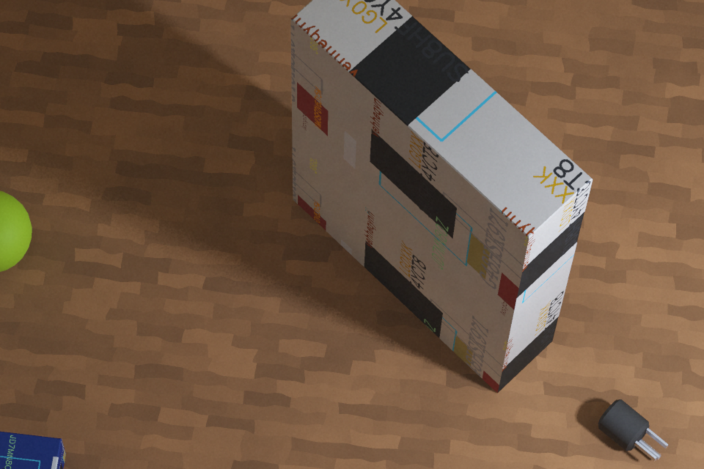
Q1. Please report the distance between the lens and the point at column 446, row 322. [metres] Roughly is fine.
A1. ~1.9 m.

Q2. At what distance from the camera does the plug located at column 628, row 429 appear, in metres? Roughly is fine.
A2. ~1.9 m.

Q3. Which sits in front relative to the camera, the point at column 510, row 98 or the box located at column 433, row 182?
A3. The box located at column 433, row 182.

